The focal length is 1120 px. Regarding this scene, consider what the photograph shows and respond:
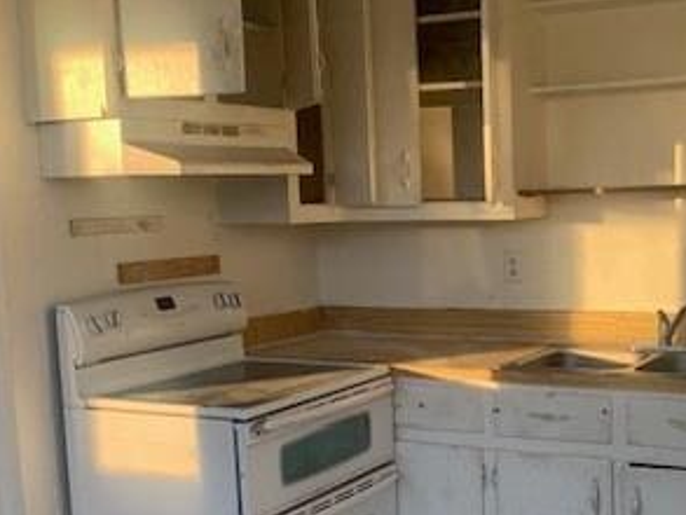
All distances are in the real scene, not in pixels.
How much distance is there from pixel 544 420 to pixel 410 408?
0.46 m

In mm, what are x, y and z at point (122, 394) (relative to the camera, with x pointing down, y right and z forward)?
(386, -612, 3177)

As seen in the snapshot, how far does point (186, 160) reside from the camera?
3151mm

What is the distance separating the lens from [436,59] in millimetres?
3719

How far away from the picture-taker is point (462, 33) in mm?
3675

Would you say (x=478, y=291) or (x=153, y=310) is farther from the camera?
(x=478, y=291)

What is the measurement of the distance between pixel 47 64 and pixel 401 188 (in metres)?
1.20

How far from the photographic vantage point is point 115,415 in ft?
10.1

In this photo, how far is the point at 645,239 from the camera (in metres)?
3.69

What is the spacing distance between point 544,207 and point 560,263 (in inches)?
8.2

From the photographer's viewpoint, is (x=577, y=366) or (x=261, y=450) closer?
(x=261, y=450)

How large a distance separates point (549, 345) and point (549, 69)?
3.12 feet

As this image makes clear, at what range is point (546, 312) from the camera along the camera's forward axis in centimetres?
387

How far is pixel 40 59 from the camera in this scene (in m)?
3.13

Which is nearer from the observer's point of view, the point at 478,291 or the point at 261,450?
the point at 261,450

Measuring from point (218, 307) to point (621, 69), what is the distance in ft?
5.07

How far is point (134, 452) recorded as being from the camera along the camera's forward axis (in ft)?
10.0

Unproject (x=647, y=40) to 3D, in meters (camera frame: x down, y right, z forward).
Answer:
(-0.72, 1.01, 3.67)

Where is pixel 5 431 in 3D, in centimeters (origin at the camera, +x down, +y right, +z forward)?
(48, -92, 313)

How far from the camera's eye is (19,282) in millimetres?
3129

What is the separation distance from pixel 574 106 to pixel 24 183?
5.90ft
